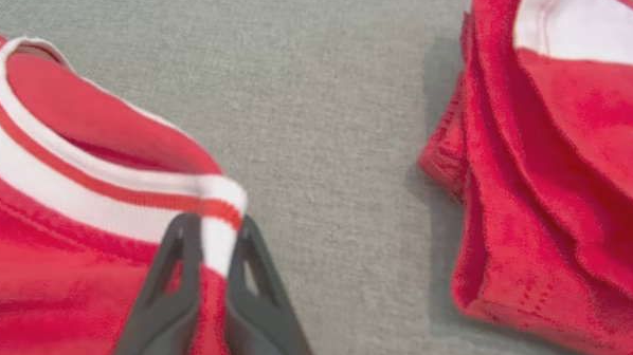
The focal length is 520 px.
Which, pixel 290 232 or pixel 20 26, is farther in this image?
pixel 20 26

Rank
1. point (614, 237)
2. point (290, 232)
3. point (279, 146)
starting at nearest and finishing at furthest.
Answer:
point (614, 237)
point (290, 232)
point (279, 146)

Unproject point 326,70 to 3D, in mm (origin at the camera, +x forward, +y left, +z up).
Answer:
(247, -4, 49)

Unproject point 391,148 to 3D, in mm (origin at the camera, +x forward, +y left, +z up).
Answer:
(224, -29, 12)

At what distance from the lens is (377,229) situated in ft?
0.65

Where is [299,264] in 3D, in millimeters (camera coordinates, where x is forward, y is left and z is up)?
(186, 6, -31)

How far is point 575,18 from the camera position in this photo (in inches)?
8.08

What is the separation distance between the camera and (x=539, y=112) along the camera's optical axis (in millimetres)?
178

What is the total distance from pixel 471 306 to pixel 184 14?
19.2 centimetres

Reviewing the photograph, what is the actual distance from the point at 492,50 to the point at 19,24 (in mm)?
211

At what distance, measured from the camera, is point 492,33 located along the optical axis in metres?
0.20

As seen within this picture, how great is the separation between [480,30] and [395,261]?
86mm

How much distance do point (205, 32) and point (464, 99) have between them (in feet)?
0.41

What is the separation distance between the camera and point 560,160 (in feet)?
0.56

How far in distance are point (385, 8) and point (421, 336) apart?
6.92 inches

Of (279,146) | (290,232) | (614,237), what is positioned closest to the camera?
(614,237)

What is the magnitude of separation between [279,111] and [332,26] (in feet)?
0.22

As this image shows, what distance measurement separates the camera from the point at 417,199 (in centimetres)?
21.0

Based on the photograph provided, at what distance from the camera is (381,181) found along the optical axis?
0.21 metres

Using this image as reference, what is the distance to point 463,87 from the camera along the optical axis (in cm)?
20.0

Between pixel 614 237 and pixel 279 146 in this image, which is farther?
pixel 279 146

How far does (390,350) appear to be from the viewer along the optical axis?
17.5 cm
